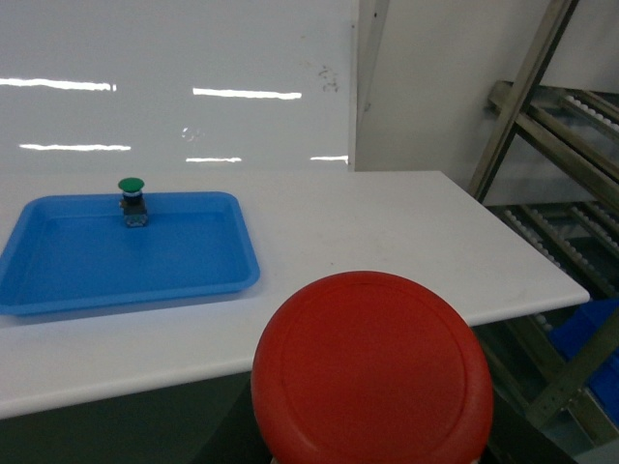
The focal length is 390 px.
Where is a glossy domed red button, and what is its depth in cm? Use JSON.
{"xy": [370, 372], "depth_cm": 6.7}
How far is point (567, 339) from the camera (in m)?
1.192
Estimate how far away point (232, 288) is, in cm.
52.5
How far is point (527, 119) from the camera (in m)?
1.224
